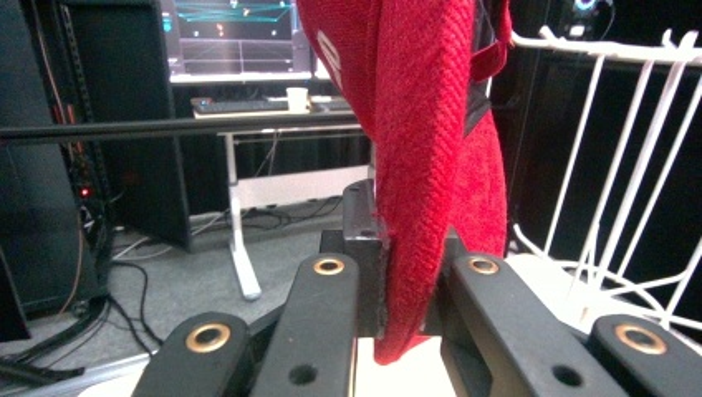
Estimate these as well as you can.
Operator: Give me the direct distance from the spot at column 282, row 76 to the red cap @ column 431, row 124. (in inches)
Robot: About 62.6 inches
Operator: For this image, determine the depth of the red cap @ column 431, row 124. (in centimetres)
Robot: About 6.9 centimetres
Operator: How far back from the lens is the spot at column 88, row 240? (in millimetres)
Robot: About 1394 millimetres
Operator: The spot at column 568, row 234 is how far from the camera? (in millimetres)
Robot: About 1436 millimetres
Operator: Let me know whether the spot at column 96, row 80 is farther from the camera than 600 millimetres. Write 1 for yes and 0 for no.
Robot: 1
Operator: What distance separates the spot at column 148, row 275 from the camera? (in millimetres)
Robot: About 1614 millimetres
